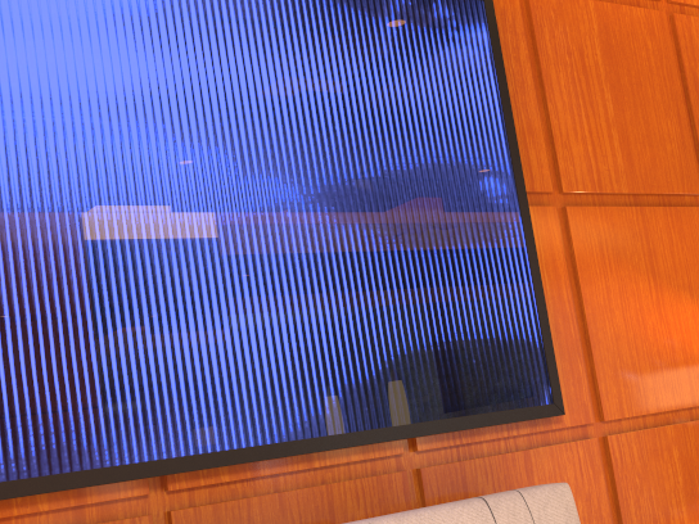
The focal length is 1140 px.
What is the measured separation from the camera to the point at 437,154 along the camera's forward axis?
3.58 metres

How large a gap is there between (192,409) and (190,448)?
0.10 metres

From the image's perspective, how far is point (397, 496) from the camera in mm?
3274

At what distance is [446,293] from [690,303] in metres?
1.20

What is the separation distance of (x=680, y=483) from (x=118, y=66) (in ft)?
7.78

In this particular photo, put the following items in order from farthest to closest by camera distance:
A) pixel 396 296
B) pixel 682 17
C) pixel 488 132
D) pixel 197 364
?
pixel 682 17 > pixel 488 132 > pixel 396 296 > pixel 197 364

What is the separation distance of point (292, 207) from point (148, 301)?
530 mm

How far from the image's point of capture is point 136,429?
2830 millimetres

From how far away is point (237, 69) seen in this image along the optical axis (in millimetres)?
3231

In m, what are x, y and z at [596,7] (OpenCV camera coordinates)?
(0.93, -0.96, 4.25)

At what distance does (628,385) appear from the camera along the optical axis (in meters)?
3.90

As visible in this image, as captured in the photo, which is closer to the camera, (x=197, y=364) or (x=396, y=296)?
(x=197, y=364)

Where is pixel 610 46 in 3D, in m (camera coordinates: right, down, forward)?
(0.98, -0.81, 4.25)

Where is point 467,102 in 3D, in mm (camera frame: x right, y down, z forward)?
(383, -520, 3700)

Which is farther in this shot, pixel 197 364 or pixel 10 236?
pixel 197 364

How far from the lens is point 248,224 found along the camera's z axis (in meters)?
3.14

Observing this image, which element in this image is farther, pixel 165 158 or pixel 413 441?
pixel 413 441

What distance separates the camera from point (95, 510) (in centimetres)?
280

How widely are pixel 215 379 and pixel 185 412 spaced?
0.12 meters

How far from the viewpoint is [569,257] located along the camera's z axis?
3.91 metres

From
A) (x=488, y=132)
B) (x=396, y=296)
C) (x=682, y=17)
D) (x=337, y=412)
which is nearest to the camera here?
(x=337, y=412)

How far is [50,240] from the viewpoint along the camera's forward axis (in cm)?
282

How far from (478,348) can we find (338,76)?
93cm
